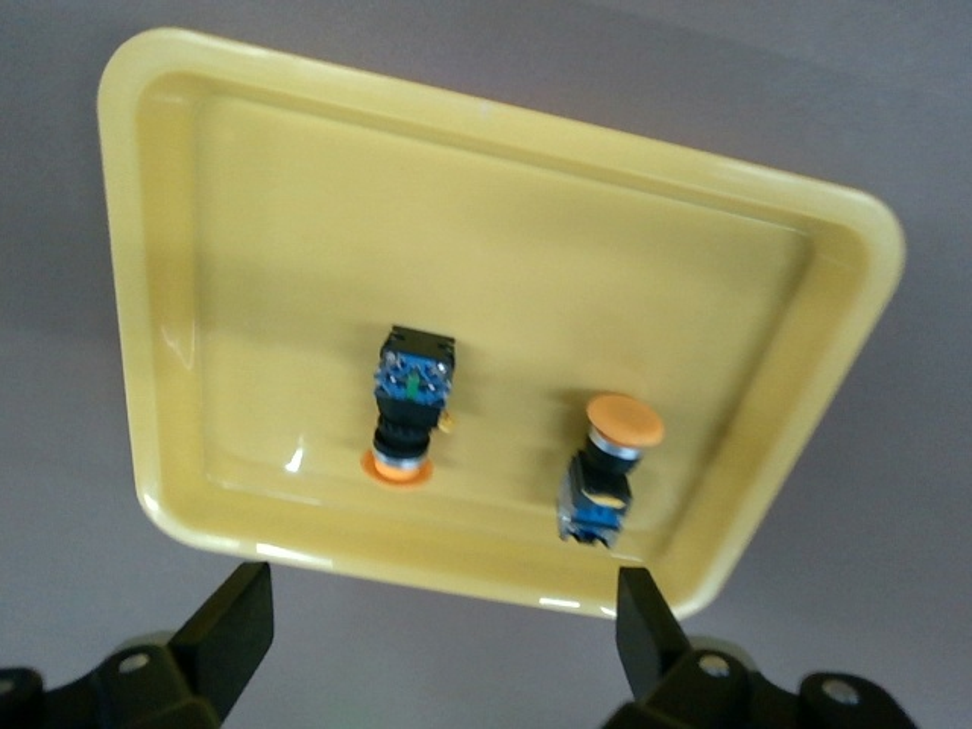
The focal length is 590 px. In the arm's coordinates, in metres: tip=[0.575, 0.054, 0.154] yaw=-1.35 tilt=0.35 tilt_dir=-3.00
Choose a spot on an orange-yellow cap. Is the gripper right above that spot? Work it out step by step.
Orange-yellow cap: pixel (623, 418)
Spot straight below the gripper: (473, 347)
Gap right in the picture ≈ 0.075 m
Gap up in the picture ≈ -0.028 m
Picture right, in the arm's axes = (cos(yaw), sin(yaw)) = (cos(-1.35), sin(-1.35)) = (0.219, -0.976)
Picture up, in the arm's axes = (-sin(yaw), cos(yaw)) = (0.976, 0.219)
Move = gap right × picture right + gap up × picture up = 0.075 × (0.219, -0.976) + (-0.028) × (0.976, 0.219) = (-0.011, -0.079) m
Goal = tip + move = (0.575, 0.054) + (-0.011, -0.079) = (0.564, -0.025) m
Length of the move = √((-0.011)² + (-0.079)²) = 0.080 m
Lined up (within 0.02 m)? 0.080 ≥ 0.02, so no
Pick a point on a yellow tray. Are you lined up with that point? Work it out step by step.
Yellow tray: pixel (306, 205)
Spot straight below the gripper: (473, 347)
Gap right in the picture ≈ -0.076 m
Gap up in the picture ≈ 0.072 m
Picture right, in the arm's axes = (cos(yaw), sin(yaw)) = (cos(-1.35), sin(-1.35)) = (0.219, -0.976)
Picture up, in the arm's axes = (-sin(yaw), cos(yaw)) = (0.976, 0.219)
Move = gap right × picture right + gap up × picture up = -0.076 × (0.219, -0.976) + 0.072 × (0.976, 0.219) = (0.054, 0.090) m
Goal = tip + move = (0.575, 0.054) + (0.054, 0.090) = (0.629, 0.144) m
Length of the move = √(0.054² + 0.090²) = 0.105 m
Lined up (within 0.02 m)? 0.105 ≥ 0.02, so no
